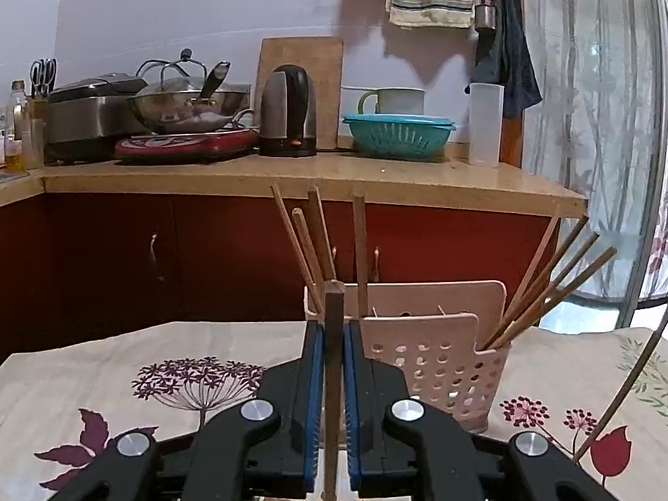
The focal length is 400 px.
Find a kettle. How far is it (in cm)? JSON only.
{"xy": [289, 94], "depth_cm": 90.2}
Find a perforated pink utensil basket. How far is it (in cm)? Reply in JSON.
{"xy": [425, 330], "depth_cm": 29.8}
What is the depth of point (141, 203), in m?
0.725
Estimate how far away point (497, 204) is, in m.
0.623
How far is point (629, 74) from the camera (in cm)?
115.6
